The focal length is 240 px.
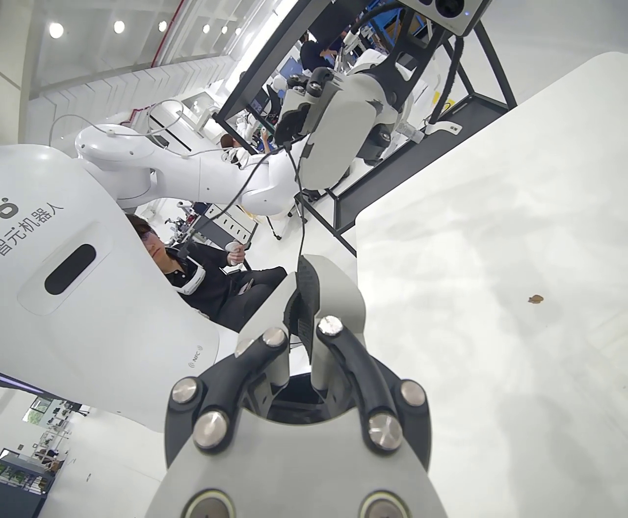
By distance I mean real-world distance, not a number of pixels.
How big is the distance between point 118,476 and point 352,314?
2708 millimetres

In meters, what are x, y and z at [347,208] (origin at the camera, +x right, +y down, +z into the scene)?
(0.215, -0.251, 1.152)

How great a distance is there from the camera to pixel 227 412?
6.1cm

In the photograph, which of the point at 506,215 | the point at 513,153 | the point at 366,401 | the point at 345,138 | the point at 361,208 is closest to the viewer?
the point at 366,401

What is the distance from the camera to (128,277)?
1.083ft

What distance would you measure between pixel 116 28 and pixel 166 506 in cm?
531.4

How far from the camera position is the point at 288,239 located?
246.5 cm

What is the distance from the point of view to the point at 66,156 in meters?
0.297

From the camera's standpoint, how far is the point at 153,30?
11.542 feet

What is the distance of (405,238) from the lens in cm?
46.5

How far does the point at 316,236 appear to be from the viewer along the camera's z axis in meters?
2.210

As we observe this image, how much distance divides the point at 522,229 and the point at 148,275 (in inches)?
21.34

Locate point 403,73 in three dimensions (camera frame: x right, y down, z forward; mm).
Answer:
(95, -176, 210)

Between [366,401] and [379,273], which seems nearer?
[366,401]

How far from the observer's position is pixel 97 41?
3.071 meters

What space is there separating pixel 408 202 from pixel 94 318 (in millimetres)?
578

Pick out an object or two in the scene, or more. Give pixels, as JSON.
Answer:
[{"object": "tie", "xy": [303, 217]}]
